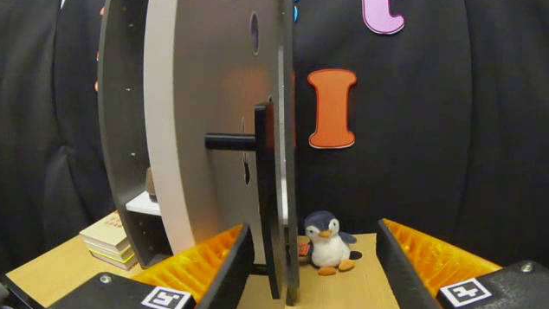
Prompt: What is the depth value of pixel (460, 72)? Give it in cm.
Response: Roughly 77.7 cm

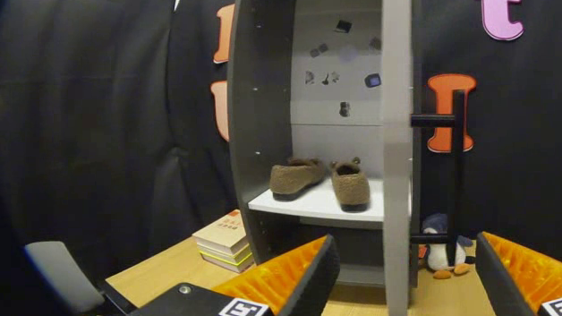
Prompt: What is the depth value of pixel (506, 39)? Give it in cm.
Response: Roughly 65.5 cm

